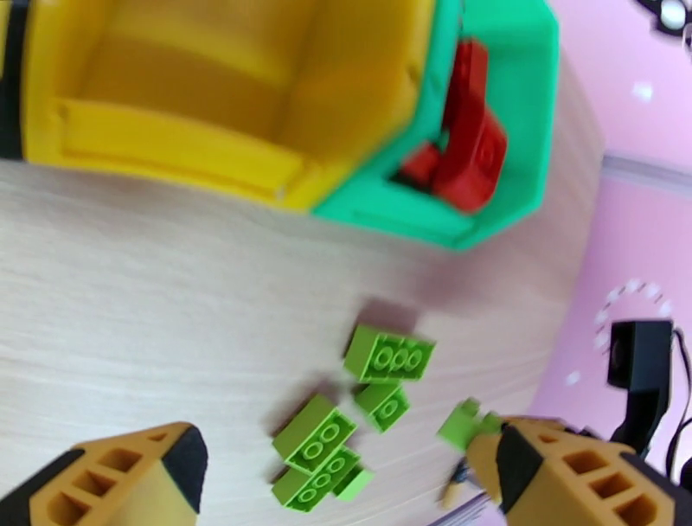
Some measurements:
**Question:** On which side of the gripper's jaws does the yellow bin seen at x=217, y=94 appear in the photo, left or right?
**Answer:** Left

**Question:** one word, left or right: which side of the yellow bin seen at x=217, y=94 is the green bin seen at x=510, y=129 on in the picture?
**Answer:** Right

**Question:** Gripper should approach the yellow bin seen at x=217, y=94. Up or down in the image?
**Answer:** Up

